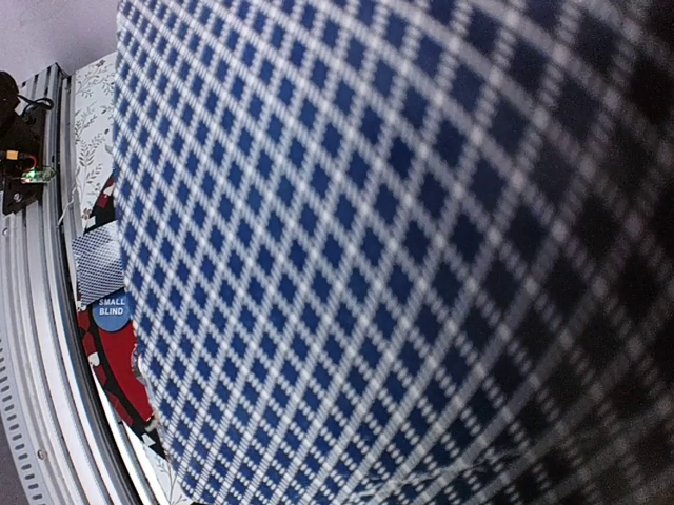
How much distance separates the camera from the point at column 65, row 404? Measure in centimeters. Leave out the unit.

26.0

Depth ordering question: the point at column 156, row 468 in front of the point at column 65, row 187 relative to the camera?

Yes

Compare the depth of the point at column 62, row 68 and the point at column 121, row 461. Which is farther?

point at column 62, row 68

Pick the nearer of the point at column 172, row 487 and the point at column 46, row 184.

point at column 172, row 487

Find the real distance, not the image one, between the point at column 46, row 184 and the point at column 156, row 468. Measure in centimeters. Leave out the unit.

36.4

